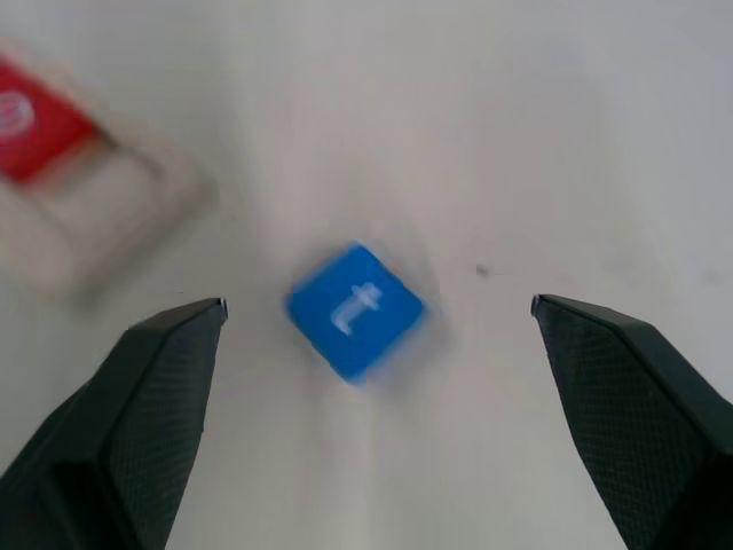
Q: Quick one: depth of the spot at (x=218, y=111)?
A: The spot at (x=218, y=111) lies at roughly 6.9 inches from the camera.
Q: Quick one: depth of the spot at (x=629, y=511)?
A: The spot at (x=629, y=511) lies at roughly 2.8 inches from the camera.
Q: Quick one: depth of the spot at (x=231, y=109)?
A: The spot at (x=231, y=109) lies at roughly 7.0 inches from the camera.
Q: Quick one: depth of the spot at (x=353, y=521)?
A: The spot at (x=353, y=521) lies at roughly 5.0 inches from the camera.
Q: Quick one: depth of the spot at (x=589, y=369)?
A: The spot at (x=589, y=369) lies at roughly 3.2 inches from the camera.
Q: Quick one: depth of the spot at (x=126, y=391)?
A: The spot at (x=126, y=391) lies at roughly 2.4 inches from the camera.
